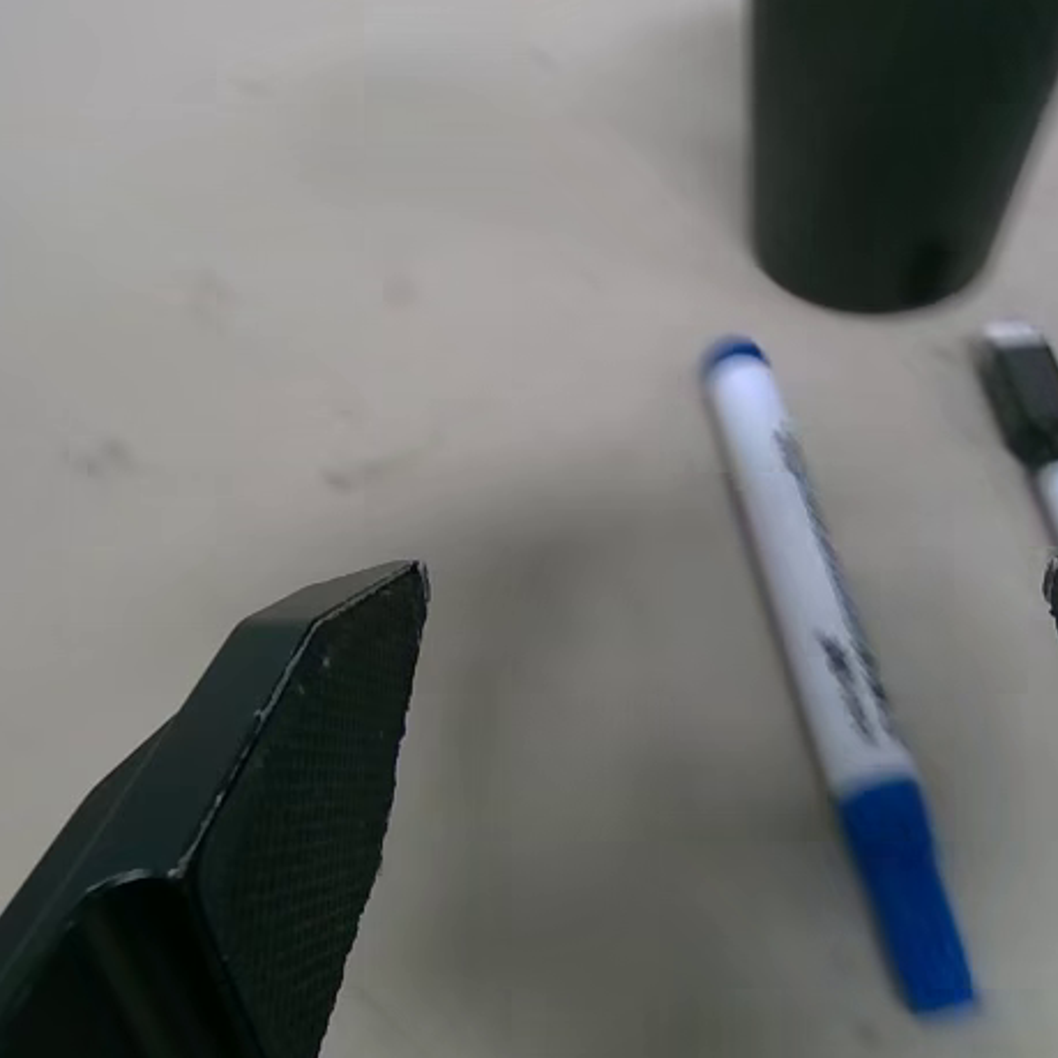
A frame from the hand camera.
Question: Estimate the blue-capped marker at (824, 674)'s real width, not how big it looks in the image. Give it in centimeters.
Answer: 1.3 centimeters

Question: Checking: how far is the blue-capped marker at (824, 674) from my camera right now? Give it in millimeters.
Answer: 143 millimeters

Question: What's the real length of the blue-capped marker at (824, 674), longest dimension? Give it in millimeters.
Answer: 121 millimeters

